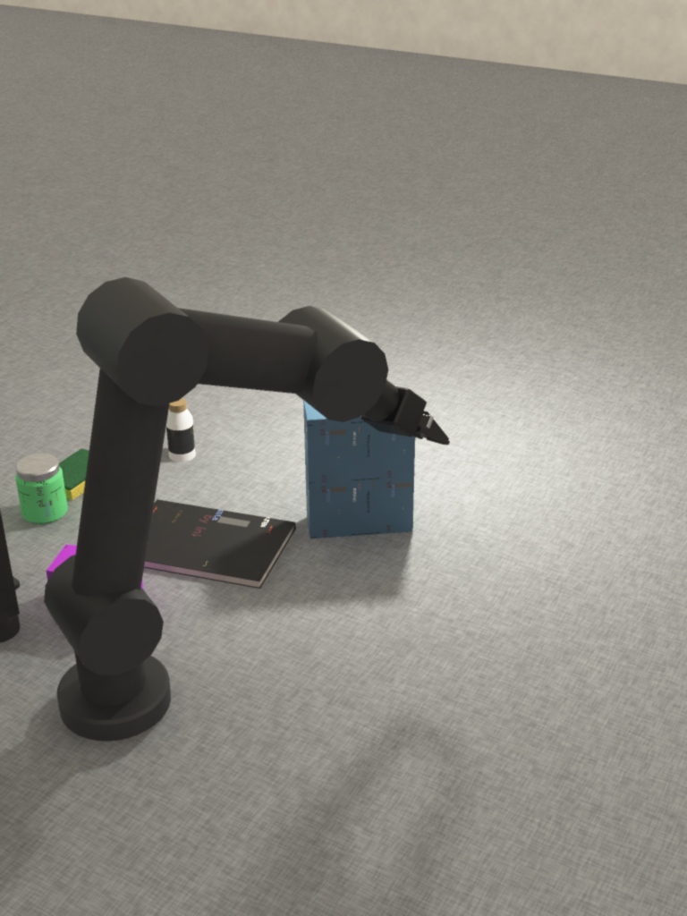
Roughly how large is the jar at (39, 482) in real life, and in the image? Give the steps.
Actual size ≈ 11.0 cm
Edge pixels: (35, 453), (46, 522)
Size in pixels = √((46 − 35)² + (522 − 453)²) = 70 px
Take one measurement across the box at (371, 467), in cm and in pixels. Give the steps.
Actual size ≈ 16.6 cm
Edge pixels: (305, 469), (414, 466)
Size in pixels = √((414 − 305)² + (469 − 466)²) = 109 px
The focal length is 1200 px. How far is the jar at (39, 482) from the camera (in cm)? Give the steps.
Distance = focal length × actual size ÷ size in pixels = 1200 × 11.0 ÷ 70 = 188.6 cm
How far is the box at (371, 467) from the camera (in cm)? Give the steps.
Distance = focal length × actual size ÷ size in pixels = 1200 × 16.6 ÷ 109 = 182.8 cm
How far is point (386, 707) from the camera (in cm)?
154.2
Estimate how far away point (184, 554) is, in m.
1.813
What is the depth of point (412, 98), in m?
4.145
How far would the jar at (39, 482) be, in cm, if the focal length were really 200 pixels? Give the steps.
Distance = focal length × actual size ÷ size in pixels = 200 × 11.0 ÷ 70 = 31.4 cm
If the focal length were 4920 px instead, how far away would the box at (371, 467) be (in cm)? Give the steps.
Distance = focal length × actual size ÷ size in pixels = 4920 × 16.6 ÷ 109 = 749.3 cm
